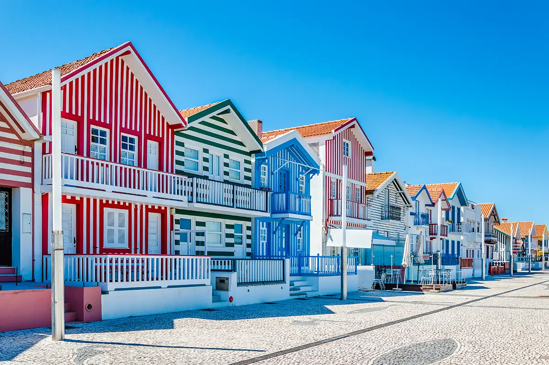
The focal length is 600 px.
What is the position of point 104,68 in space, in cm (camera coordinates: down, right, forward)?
(-351, -525, 1867)

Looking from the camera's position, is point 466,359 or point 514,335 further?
point 514,335

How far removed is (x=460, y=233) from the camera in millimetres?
53719

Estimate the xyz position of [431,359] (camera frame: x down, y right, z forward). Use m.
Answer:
(2.89, 2.56, 9.83)

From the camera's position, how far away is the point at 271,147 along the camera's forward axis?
25.4 meters

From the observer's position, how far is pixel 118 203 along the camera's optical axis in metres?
18.6

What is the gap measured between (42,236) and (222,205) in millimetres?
6640

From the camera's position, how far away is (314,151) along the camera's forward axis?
31.1m

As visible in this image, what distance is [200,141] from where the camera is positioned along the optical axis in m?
22.1

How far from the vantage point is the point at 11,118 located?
15.8 metres

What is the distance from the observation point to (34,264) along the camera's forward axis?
52.5ft

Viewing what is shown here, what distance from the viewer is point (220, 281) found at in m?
19.0

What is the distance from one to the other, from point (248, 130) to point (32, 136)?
9448 mm

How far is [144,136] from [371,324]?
9.91m

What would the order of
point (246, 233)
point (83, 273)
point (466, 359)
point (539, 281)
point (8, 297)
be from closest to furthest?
1. point (466, 359)
2. point (8, 297)
3. point (83, 273)
4. point (246, 233)
5. point (539, 281)

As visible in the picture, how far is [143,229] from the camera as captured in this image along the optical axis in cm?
1944

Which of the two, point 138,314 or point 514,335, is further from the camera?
point 138,314

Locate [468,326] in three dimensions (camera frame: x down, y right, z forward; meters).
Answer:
(3.38, 4.54, 14.16)

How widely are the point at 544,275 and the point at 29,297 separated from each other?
53091 millimetres

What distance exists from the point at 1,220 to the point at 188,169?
23.5 ft

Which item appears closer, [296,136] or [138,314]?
[138,314]

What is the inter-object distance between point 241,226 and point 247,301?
194 inches

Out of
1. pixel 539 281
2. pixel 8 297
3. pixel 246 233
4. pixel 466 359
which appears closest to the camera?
pixel 466 359
